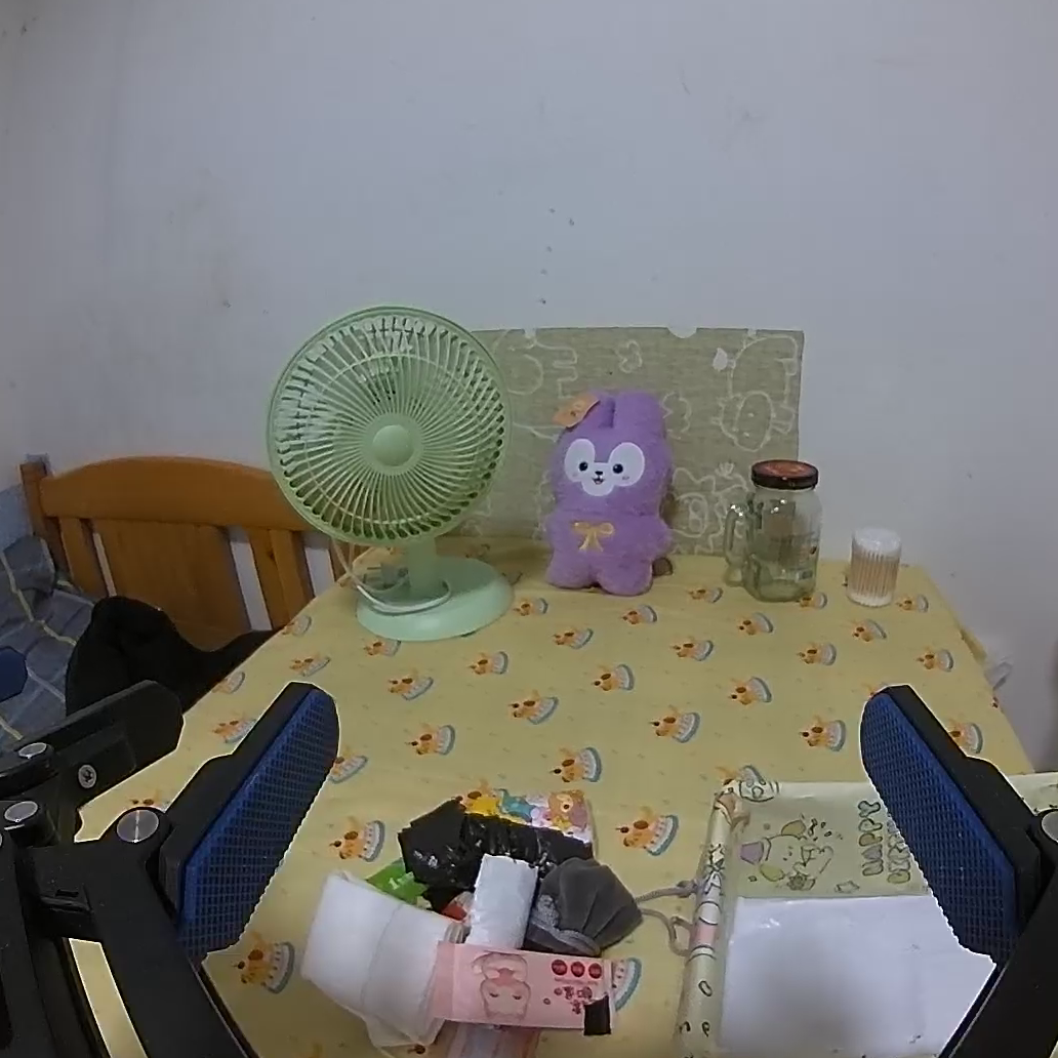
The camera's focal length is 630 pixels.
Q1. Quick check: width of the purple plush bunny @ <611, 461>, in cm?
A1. 11.9

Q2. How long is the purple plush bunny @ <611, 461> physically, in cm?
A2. 22.4

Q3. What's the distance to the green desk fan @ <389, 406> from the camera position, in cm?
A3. 49.9

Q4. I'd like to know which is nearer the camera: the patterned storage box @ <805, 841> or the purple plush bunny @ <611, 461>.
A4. patterned storage box

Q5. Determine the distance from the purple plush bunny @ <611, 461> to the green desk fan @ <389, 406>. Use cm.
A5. 26.5

